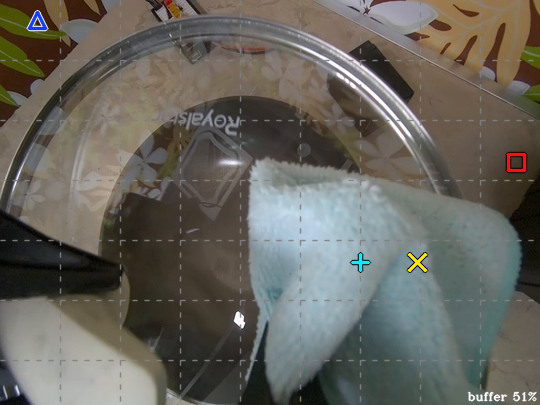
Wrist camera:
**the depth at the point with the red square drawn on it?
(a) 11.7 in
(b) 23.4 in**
a

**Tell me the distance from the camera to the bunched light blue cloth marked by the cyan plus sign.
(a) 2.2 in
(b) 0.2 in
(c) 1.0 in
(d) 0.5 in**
a

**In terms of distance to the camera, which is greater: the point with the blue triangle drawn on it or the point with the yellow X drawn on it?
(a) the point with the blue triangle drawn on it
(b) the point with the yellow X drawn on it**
a

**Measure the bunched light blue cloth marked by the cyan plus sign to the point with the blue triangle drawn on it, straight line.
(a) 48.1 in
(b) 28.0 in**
b

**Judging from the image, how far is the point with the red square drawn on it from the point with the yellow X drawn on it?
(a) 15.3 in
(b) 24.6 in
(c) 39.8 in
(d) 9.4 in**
a

